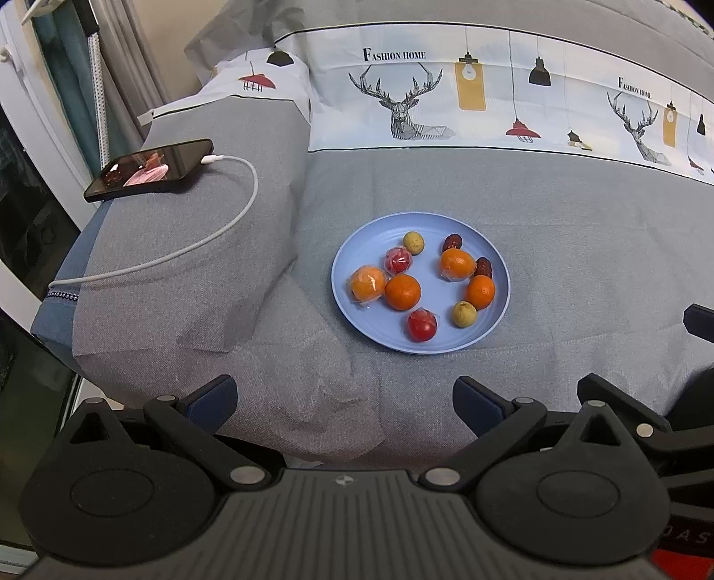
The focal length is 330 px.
<question>Edge to edge, how wide is the light blue plate?
a: 35.5cm
b: 20.0cm</question>
<answer>b: 20.0cm</answer>
<question>Report the point-to-point distance between the light blue plate located at (446, 344) and the printed pillow located at (446, 89).
a: 54.1cm
b: 29.3cm</question>
<answer>a: 54.1cm</answer>
<question>Estimate depth: the black phone.
a: 28.2cm
b: 16.7cm
c: 9.9cm</question>
<answer>a: 28.2cm</answer>
